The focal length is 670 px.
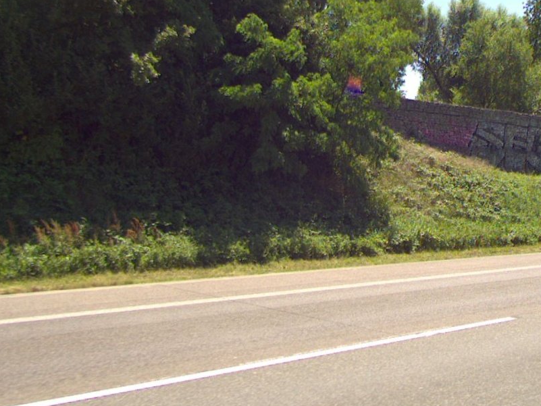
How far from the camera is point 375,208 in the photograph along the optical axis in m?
21.9

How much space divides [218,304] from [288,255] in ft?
25.0

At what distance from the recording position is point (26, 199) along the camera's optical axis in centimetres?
1637

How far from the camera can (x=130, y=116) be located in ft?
61.4

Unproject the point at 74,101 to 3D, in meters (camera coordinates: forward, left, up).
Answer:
(17.62, 4.93, 2.48)

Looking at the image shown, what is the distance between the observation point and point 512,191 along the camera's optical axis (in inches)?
1079

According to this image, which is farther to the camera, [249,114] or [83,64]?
[249,114]

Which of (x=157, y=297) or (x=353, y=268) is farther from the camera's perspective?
(x=353, y=268)

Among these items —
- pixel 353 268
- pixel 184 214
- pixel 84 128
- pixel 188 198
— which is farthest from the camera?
pixel 84 128

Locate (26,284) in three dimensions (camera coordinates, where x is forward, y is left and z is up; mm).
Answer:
(12487, 4331, -1389)

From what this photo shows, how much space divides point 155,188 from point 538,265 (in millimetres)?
10018

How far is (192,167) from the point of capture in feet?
65.8

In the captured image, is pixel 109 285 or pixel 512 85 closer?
pixel 109 285

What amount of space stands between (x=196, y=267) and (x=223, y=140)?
5639mm

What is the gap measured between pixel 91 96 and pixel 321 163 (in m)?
8.70

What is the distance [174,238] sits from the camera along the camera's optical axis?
16532 mm

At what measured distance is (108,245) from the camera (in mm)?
15013

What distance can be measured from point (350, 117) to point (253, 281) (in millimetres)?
11925

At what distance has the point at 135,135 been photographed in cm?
1979

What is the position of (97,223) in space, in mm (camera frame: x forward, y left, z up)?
(16277, 4032, -481)

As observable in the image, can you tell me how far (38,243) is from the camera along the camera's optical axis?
1423 centimetres

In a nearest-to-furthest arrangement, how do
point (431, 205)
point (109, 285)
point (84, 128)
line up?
point (109, 285)
point (84, 128)
point (431, 205)

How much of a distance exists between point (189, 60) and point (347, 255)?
6794 millimetres
